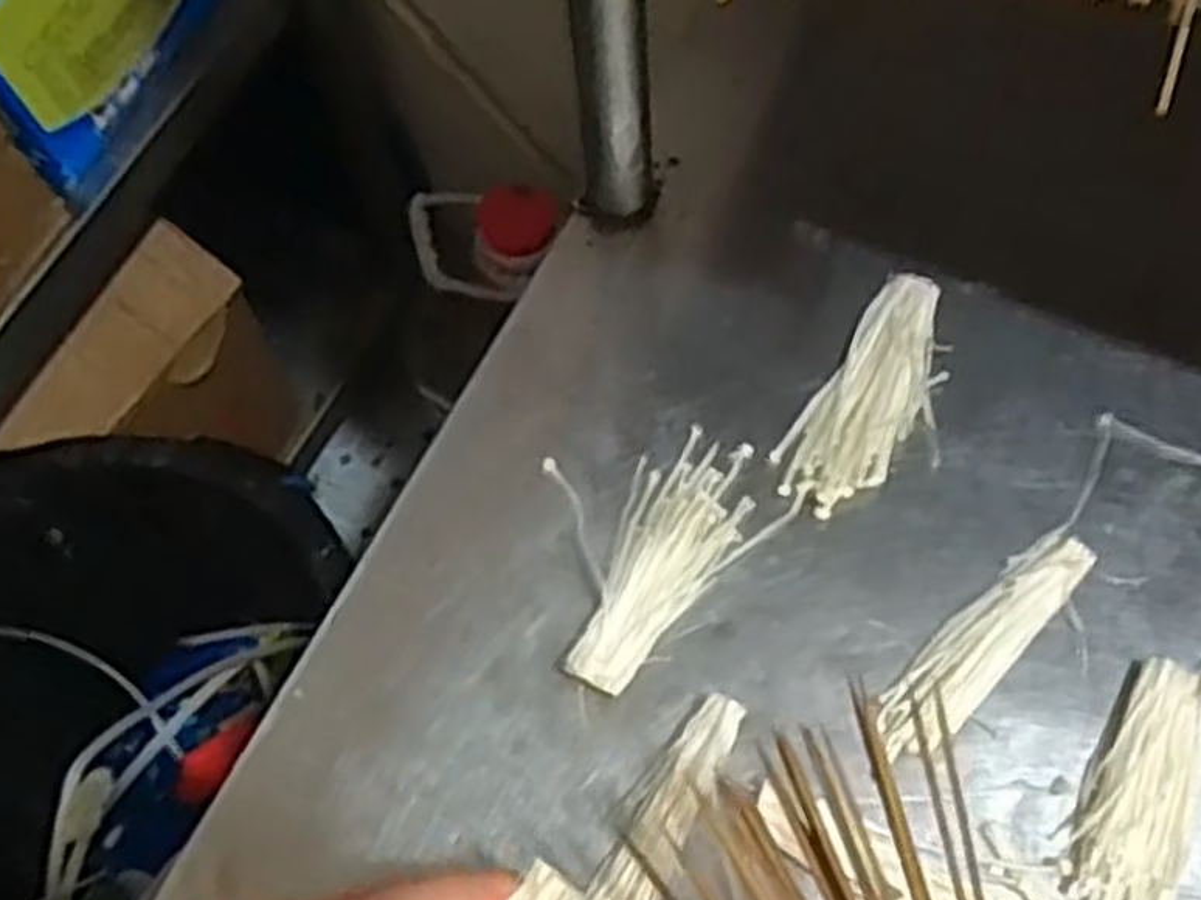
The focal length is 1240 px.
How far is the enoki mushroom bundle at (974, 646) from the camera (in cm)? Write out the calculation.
Endpoints: (1075, 536), (887, 753)
True size ≈ 14.2 cm
Size in pixels = √((1075 − 887)² + (753 − 536)²) = 287 px
Distance from the camera = focal length × true size ÷ size in pixels = 1240 × 14.2 ÷ 287 = 61.4 cm
